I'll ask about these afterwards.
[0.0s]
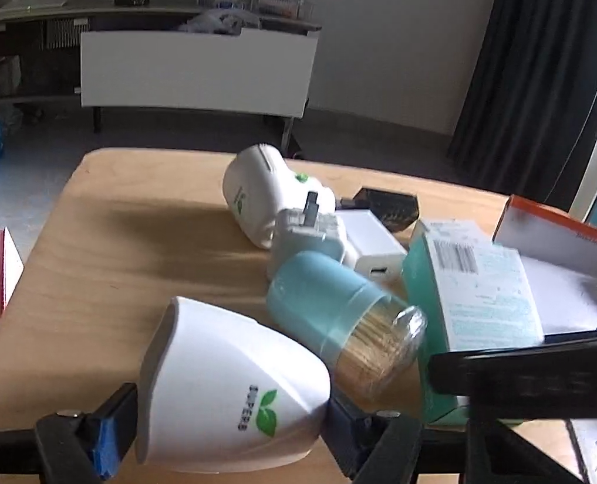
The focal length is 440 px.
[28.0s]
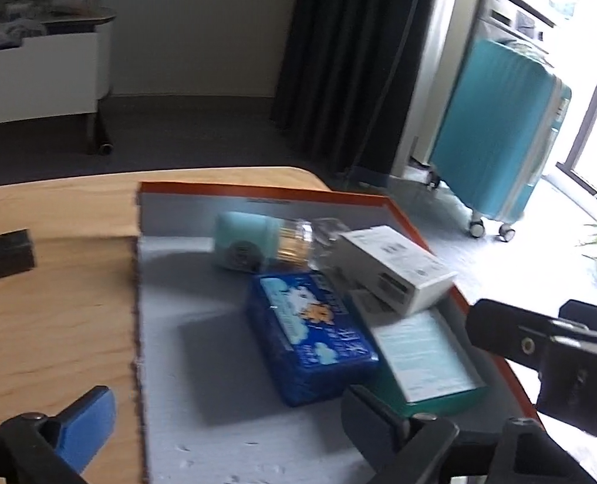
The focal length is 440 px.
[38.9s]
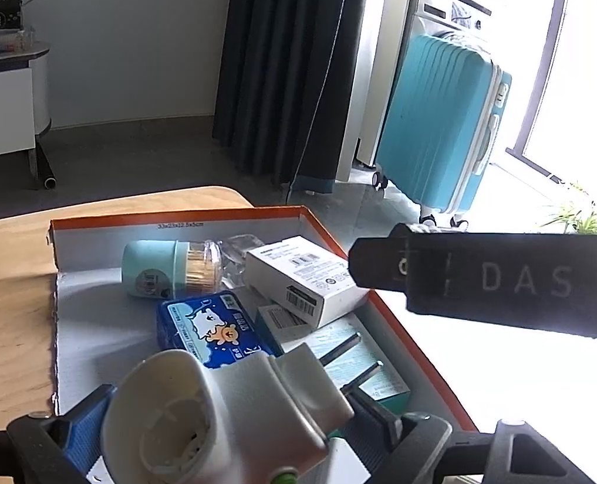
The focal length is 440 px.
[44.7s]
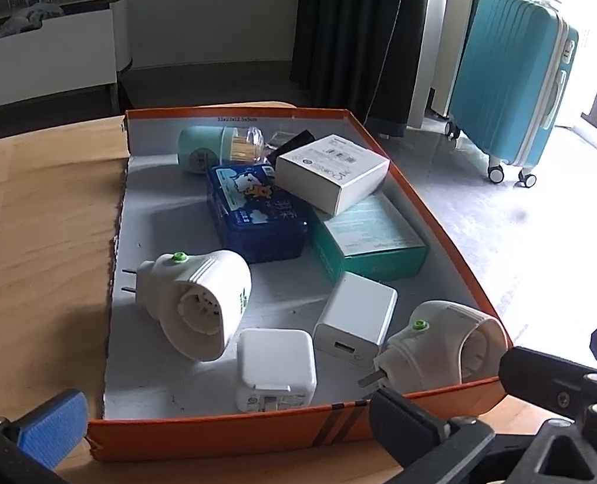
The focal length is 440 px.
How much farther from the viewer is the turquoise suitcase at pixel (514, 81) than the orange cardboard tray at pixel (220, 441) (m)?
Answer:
About 0.951 m
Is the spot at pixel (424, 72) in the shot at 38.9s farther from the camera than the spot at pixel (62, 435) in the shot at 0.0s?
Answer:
Yes
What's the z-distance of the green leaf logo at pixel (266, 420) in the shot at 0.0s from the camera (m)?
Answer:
About 0.111 m
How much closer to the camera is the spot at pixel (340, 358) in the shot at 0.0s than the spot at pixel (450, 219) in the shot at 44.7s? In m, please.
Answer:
1.023 m
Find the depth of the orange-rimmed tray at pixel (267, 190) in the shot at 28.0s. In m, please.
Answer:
About 0.342 m
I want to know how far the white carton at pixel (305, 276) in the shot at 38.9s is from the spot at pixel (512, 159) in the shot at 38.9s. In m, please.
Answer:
About 2.383 m
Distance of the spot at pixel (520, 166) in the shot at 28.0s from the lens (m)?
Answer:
About 1.131 m
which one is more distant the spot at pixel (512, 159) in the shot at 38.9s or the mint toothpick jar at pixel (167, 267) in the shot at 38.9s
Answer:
The spot at pixel (512, 159) in the shot at 38.9s
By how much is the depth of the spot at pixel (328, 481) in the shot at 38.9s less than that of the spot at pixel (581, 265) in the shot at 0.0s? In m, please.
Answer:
0.152 m
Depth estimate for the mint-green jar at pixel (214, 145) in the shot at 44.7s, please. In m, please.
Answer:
About 0.333 m
